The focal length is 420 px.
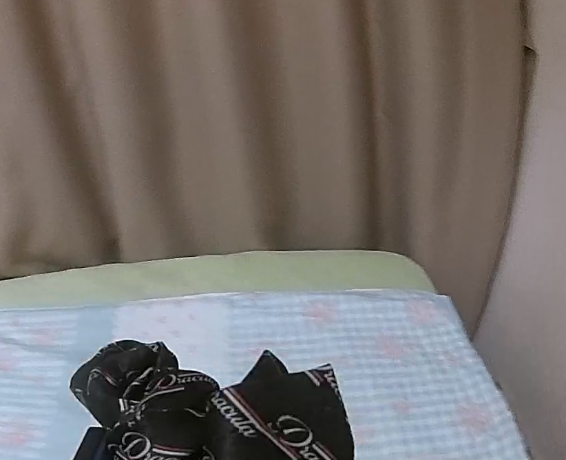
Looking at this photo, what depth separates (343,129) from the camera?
77.5 centimetres

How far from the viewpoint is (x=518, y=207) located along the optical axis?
71.6 cm

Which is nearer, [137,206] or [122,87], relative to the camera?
[122,87]

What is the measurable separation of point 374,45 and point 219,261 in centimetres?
50.5

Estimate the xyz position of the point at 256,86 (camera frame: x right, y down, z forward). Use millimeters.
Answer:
(-37, -256, 719)

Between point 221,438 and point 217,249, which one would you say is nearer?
point 221,438

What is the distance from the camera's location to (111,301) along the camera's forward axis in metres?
0.69

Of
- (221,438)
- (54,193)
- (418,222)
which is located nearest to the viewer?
(221,438)

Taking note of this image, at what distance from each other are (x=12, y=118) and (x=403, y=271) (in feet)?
2.54

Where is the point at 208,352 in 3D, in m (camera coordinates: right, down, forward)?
(-0.105, 0.174, 0.579)

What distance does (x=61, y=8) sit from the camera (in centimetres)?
59.4

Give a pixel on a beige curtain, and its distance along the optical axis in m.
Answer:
[132,68], 0.661 m

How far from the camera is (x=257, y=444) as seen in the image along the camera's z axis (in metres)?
0.10

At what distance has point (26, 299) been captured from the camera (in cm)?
69.8

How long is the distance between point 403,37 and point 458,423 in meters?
0.60

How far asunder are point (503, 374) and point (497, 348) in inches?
2.23

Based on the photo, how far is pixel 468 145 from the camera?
2.350ft

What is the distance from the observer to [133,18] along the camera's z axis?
0.62m
